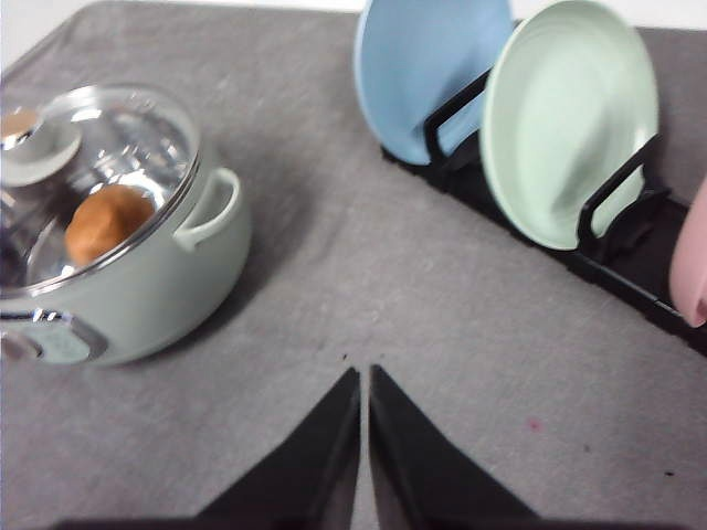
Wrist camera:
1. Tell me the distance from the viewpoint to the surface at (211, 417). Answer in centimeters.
41.6 cm
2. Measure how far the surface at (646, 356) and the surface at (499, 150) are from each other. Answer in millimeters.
196 mm
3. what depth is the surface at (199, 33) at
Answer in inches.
31.7 in
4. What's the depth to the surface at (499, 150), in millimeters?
390 mm
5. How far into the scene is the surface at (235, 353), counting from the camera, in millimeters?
448 mm
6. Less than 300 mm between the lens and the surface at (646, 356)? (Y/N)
N
